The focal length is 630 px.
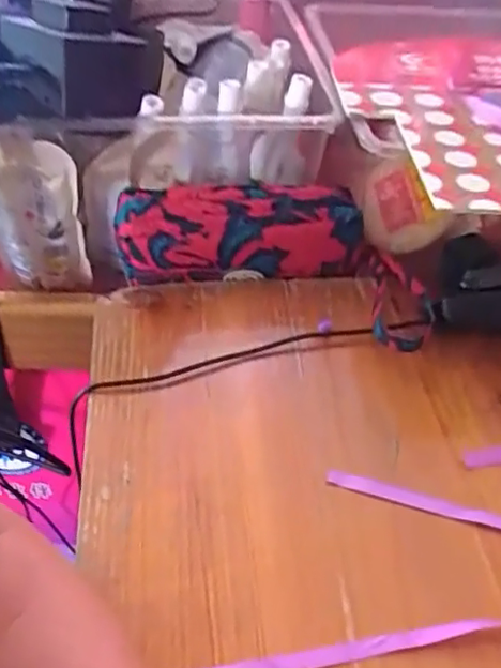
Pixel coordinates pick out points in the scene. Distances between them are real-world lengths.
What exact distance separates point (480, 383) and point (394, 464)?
0.308ft

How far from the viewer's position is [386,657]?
0.905 ft

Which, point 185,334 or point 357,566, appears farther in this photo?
point 185,334

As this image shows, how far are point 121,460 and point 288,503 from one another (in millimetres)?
106

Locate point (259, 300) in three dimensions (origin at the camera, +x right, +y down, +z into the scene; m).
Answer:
(0.007, -0.019, 0.510)

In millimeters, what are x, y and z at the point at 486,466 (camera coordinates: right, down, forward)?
(144, 83, 384)

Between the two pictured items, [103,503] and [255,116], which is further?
[255,116]

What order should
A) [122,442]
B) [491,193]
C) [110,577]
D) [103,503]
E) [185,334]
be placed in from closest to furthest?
1. [110,577]
2. [103,503]
3. [122,442]
4. [491,193]
5. [185,334]

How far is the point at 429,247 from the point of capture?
550mm

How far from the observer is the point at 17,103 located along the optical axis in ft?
1.628

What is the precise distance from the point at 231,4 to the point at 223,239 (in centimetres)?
37.9

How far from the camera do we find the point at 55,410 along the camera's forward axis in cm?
62.3

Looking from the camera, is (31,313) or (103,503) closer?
(103,503)

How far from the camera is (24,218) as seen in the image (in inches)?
21.20

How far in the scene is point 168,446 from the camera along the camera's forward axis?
15.42 inches

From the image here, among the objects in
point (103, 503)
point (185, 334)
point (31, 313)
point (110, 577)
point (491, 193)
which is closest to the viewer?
point (110, 577)

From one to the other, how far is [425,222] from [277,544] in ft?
1.008

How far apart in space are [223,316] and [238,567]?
0.222 meters

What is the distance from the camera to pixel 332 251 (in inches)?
20.54

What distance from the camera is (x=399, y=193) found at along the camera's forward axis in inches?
21.79

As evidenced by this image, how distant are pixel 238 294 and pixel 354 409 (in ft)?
0.476

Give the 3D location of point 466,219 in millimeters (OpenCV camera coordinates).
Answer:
(162, -76, 524)

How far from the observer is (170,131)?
51.0cm
